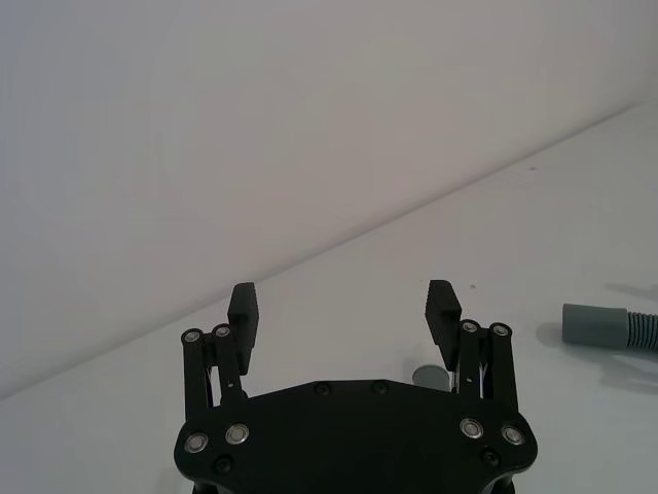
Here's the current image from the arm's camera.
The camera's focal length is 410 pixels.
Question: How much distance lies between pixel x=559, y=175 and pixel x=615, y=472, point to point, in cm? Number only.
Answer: 40.6

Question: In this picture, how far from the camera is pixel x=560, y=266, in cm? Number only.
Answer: 36.6

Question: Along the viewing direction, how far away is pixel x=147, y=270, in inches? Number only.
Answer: 13.6

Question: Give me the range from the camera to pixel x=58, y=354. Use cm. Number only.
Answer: 32.7

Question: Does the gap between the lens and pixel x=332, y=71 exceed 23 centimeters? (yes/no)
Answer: Yes

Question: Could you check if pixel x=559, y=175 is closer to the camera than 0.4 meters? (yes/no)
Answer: No

